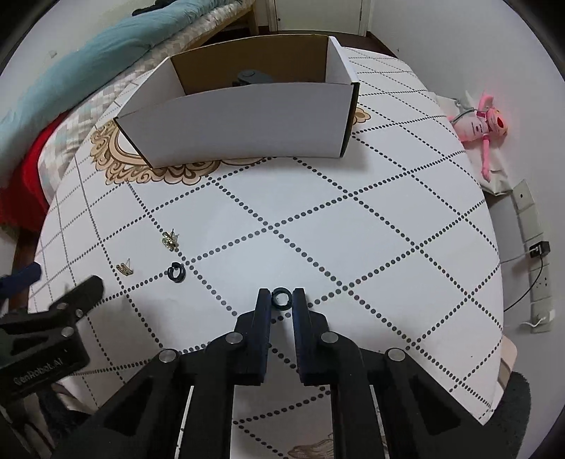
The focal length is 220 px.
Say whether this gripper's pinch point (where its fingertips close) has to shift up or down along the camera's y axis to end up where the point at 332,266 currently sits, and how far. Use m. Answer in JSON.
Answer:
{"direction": "up", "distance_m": 0.020}

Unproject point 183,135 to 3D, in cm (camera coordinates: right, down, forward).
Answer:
(-7.5, -8.1, 14.2)

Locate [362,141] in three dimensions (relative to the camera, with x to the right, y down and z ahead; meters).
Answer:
(0.074, -0.090, 0.174)

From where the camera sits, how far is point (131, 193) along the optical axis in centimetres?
17.2

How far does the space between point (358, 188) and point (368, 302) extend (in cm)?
8.4

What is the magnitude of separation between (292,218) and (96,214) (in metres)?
0.20

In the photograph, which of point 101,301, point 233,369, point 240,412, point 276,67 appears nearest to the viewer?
point 233,369

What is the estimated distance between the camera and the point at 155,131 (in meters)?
0.14

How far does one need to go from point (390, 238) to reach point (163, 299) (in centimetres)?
16.6

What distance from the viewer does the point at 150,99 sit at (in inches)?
5.86

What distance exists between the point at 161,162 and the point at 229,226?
99mm

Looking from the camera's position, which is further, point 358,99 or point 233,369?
point 358,99

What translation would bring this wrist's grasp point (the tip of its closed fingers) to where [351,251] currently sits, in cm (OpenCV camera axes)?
(4.6, -2.9, 1.0)

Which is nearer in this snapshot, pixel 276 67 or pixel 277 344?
pixel 277 344

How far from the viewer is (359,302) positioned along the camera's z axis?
0.416 feet

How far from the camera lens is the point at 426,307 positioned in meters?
0.12

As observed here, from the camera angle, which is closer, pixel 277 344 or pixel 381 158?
pixel 277 344

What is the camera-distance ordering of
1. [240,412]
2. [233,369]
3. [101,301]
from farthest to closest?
[101,301] > [240,412] > [233,369]

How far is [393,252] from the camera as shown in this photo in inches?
5.37

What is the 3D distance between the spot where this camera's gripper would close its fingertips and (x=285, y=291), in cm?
0.6

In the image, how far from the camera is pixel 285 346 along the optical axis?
121 millimetres

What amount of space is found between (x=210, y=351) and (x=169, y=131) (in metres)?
0.15

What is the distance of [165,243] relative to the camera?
14.9cm

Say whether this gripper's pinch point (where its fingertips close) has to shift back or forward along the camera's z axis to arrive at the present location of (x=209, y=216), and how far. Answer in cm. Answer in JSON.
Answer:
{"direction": "forward", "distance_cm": 2.6}

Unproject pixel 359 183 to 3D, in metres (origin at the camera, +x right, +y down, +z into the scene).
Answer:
(0.061, -0.043, 0.157)

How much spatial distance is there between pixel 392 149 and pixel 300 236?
0.12 m

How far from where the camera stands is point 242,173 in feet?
0.55
